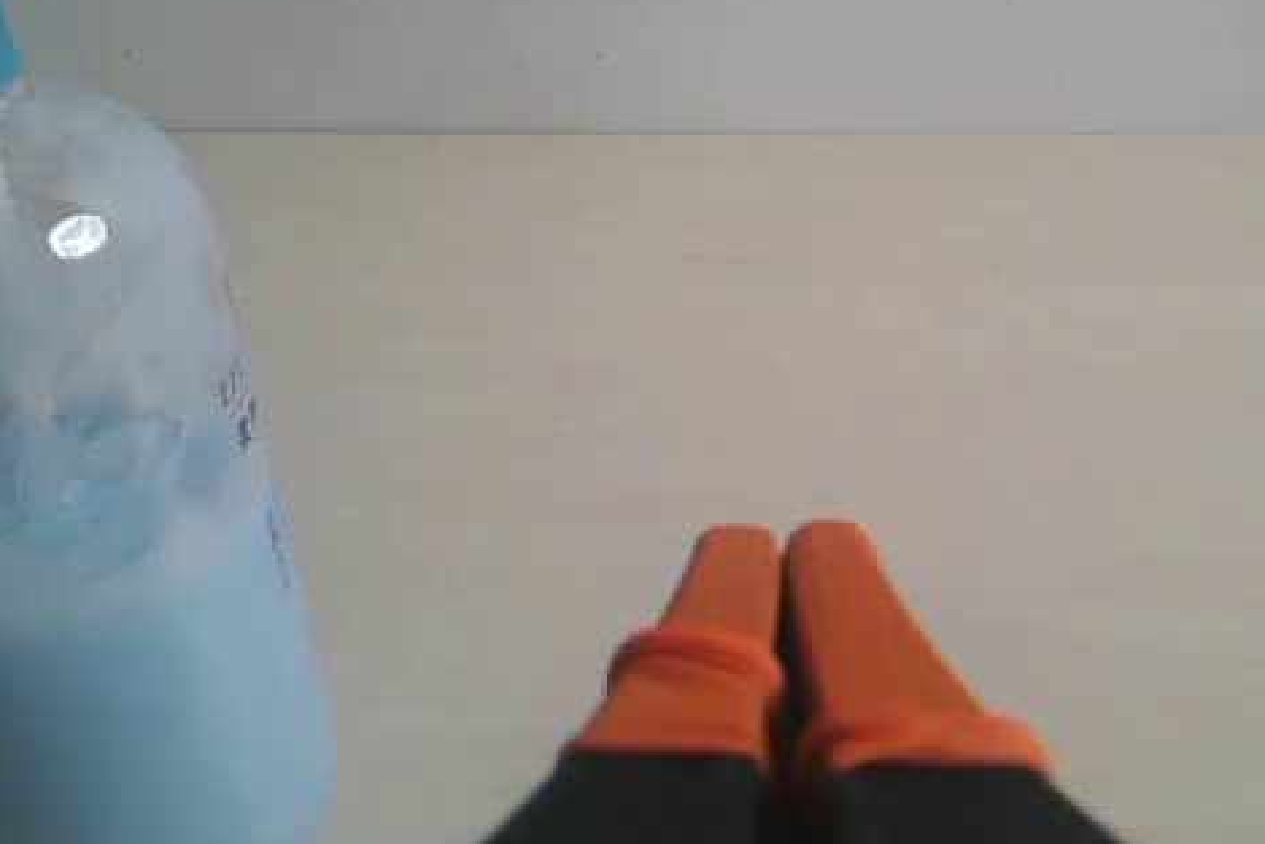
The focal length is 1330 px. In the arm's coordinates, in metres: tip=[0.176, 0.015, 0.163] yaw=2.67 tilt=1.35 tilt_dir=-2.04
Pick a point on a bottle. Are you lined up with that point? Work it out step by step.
Bottle: at (117, 726)
Going straight down, the gripper lands: below the image
Offset right in the image ~ -0.135 m
Offset up in the image ~ 0.099 m
Image right, in the arm's axes = (cos(yaw), sin(yaw)) = (cos(2.67), sin(2.67)) = (-0.891, 0.454)
Image up, in the arm's axes = (-sin(yaw), cos(yaw)) = (-0.454, -0.891)
Move = offset right * image right + offset up * image up = -0.135 * (-0.891, 0.454) + 0.099 * (-0.454, -0.891) = (0.075, -0.149) m
Target = tip + move = (0.176, 0.015) + (0.075, -0.149) = (0.251, -0.134) m
Distance to move = sqrt(0.075**2 + (-0.149)**2) = 0.167 m
Lined up (within 0.02 m)? 0.167 >= 0.02, so no
